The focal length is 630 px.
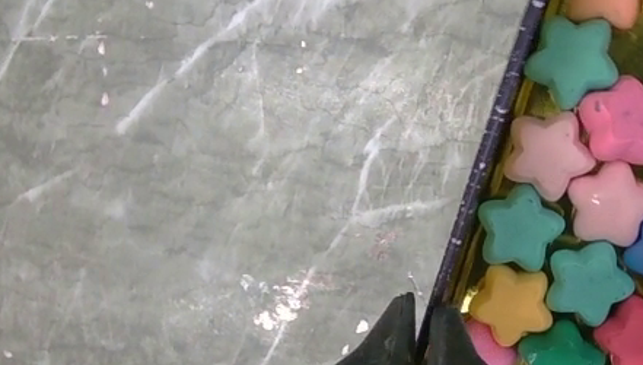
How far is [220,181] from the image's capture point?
0.215 m

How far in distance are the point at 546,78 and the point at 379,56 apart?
0.172 feet

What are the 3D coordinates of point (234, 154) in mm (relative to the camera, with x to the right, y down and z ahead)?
(-27, -9, 212)

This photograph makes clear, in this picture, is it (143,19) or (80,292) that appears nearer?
(143,19)

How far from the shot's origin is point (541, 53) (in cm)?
16.0

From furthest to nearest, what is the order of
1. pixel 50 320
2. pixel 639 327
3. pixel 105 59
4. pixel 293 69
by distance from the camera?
pixel 50 320 → pixel 105 59 → pixel 293 69 → pixel 639 327

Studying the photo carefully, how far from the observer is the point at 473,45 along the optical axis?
182mm

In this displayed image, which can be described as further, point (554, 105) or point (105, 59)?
point (105, 59)

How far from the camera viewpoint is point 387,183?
0.196 meters

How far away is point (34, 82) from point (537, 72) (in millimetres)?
165

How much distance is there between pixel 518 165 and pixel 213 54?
0.335ft

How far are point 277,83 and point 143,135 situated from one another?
50 millimetres

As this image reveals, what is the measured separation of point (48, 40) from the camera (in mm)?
229

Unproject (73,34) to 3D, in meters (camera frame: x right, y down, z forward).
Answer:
(-0.077, -0.047, 0.226)

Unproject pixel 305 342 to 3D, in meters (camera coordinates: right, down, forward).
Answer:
(-0.005, 0.053, 0.213)

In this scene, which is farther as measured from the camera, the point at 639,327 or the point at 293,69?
the point at 293,69

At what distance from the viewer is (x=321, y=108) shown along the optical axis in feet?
0.657

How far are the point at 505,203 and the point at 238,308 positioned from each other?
0.328 ft

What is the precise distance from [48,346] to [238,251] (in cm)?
8.6

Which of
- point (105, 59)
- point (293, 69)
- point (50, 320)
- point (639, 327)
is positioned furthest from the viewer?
point (50, 320)

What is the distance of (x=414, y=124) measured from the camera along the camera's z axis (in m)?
0.191

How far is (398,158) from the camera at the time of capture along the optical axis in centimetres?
19.4

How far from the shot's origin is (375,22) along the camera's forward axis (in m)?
0.191
